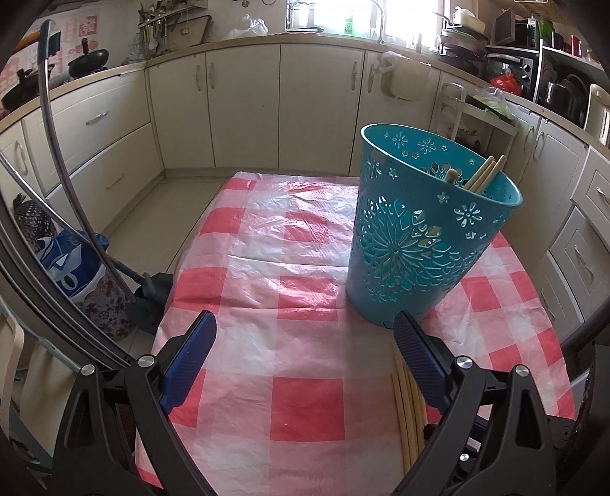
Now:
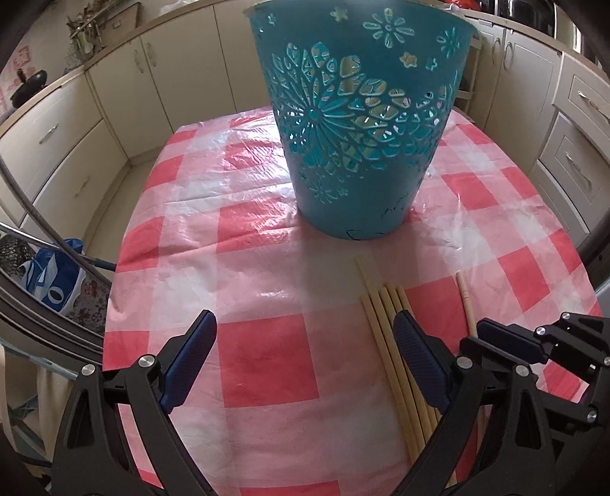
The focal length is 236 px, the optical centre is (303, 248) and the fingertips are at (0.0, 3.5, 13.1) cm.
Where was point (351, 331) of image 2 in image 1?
[377, 396]
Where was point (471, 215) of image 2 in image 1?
[476, 316]
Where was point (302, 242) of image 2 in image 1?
[348, 323]
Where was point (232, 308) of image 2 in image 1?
[288, 366]
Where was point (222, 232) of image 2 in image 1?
[283, 300]
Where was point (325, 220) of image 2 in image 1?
[368, 310]
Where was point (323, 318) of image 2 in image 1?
[357, 384]
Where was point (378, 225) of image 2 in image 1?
[407, 321]
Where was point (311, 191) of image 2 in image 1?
[368, 290]
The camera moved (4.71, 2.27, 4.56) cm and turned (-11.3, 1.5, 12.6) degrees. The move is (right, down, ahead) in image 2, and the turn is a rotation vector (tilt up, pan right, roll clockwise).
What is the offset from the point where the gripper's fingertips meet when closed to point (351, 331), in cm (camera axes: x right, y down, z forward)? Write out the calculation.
Same point in image 1: (377, 396)
Lens distortion: too large to triangulate
Depth by eye ≈ 13.6 cm
Right of the camera ≈ 2.9 cm
Down from the camera ≈ 5.1 cm
Offset = (right, down, depth) - fingertips = (2.9, 5.1, 13.6) - (0.0, 3.5, 13.1) = (2.9, 1.6, 0.5) cm
Would closing now pinch that exact spot? maybe
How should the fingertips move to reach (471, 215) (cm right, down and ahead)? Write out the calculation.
Same point in image 1: (476, 316)
Lens distortion: too large to triangulate
Depth by eye ≈ 18.1 cm
Right of the camera ≈ 16.0 cm
Down from the camera ≈ -3.1 cm
Offset = (right, down, depth) - fingertips = (16.0, -3.1, 18.1) - (0.0, 3.5, 13.1) = (16.0, -6.6, 5.0) cm
Would closing now pinch that exact spot? no
